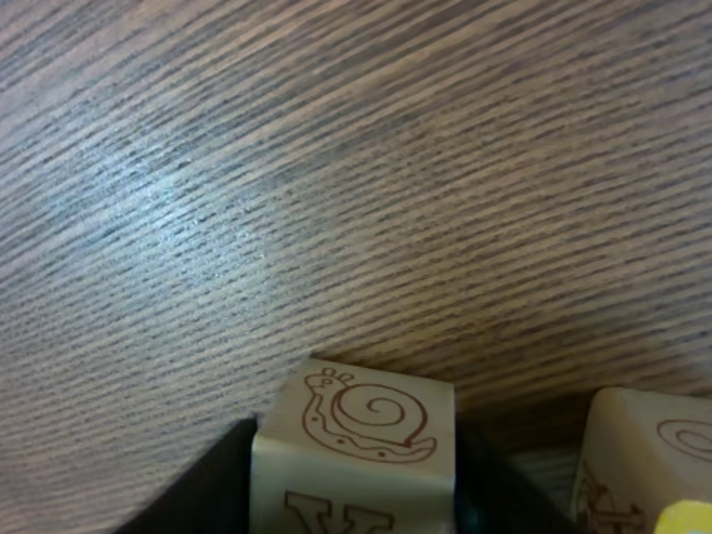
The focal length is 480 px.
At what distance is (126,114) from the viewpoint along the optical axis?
0.324 feet

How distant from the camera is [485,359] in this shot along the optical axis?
95 mm

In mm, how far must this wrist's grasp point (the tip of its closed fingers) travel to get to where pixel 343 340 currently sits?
20

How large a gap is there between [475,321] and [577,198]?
2.9cm

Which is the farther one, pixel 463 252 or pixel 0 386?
pixel 0 386

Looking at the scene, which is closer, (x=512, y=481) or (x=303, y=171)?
(x=512, y=481)

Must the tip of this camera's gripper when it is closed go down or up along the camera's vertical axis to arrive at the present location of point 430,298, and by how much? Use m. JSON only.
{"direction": "up", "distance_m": 0.028}

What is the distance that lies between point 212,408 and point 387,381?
44 millimetres

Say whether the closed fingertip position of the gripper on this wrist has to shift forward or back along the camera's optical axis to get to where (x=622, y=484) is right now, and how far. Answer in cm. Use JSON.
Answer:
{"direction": "back", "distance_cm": 1.9}

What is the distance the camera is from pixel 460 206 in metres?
0.090

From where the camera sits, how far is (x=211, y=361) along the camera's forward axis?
109 millimetres

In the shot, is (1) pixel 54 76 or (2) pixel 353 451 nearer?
(2) pixel 353 451

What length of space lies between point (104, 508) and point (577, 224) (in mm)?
134

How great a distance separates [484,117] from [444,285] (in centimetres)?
3.2

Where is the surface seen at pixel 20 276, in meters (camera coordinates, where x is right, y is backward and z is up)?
(-0.080, -0.114, -0.002)

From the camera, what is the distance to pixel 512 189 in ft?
0.286

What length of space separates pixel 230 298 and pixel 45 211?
0.048 meters

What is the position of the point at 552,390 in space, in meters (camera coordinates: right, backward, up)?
(0.039, -0.094, -0.024)

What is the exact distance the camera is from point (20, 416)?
4.90 inches

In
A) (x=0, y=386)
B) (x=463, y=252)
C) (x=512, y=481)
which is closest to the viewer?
(x=512, y=481)

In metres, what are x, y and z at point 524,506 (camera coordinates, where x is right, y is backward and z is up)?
(0.022, -0.061, -0.031)

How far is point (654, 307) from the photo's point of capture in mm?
87

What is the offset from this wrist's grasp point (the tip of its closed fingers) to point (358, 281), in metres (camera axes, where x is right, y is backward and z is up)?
(0.001, -0.003, 0.032)

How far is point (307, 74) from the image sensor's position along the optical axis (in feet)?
0.295

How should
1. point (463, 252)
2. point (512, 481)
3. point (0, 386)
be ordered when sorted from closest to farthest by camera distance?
point (512, 481) → point (463, 252) → point (0, 386)

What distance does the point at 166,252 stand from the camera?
10.4 cm

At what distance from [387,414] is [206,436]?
5.3 cm
